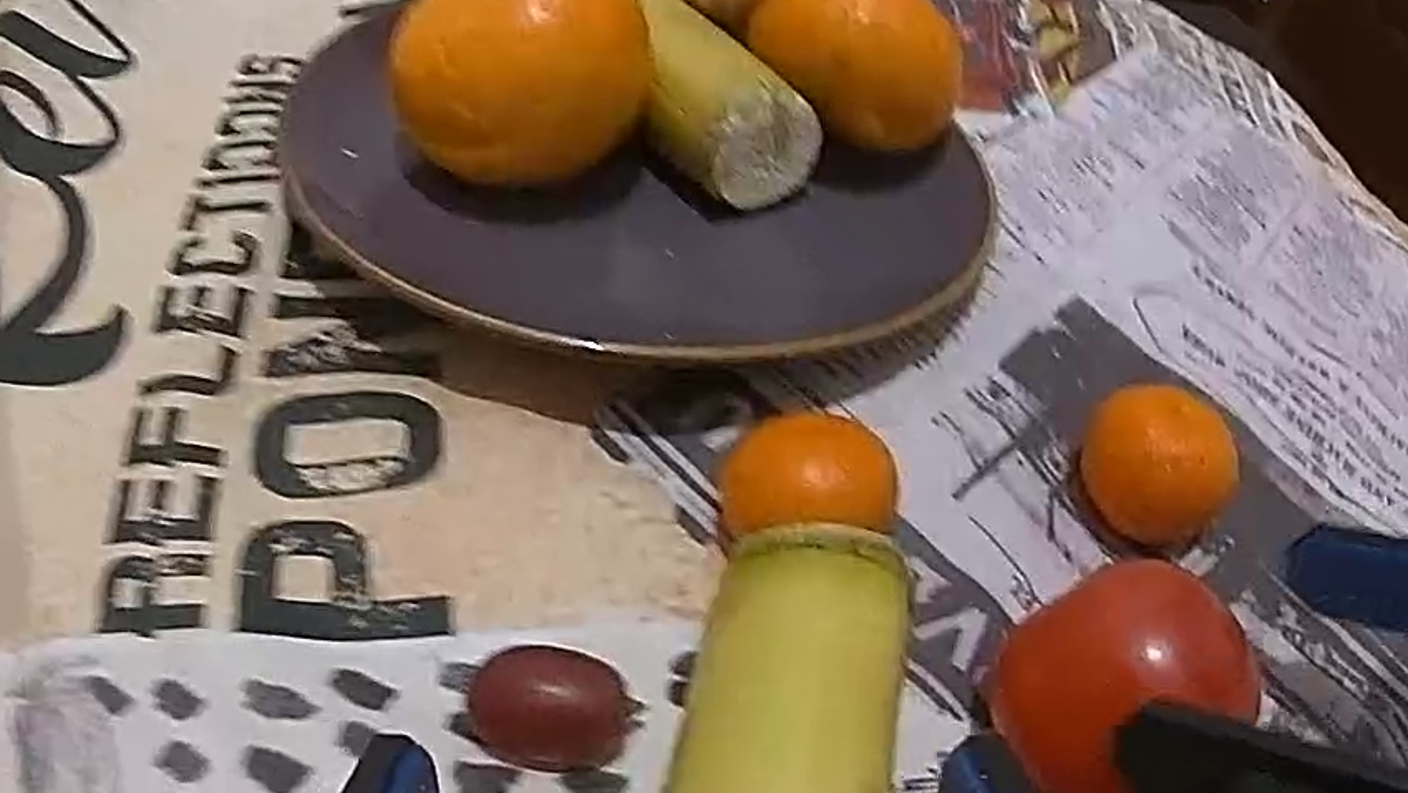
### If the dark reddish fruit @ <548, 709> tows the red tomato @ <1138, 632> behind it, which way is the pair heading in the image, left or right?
left

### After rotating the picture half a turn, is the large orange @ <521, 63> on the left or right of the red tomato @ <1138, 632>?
right

